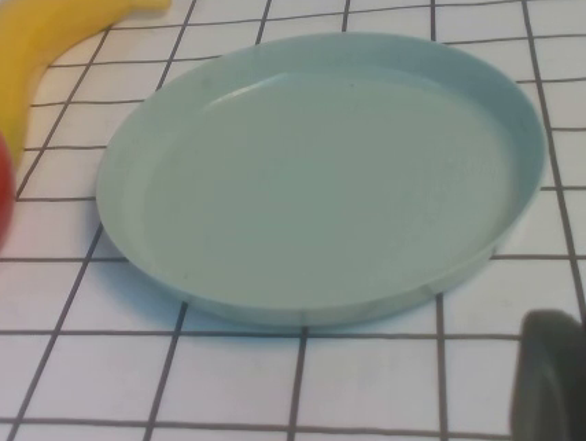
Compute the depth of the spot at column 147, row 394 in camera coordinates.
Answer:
29.2 cm
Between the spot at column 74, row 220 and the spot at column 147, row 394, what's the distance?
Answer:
11.1 cm
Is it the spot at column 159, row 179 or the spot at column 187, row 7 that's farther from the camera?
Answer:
the spot at column 187, row 7
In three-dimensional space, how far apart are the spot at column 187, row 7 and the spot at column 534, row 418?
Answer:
46.4 cm
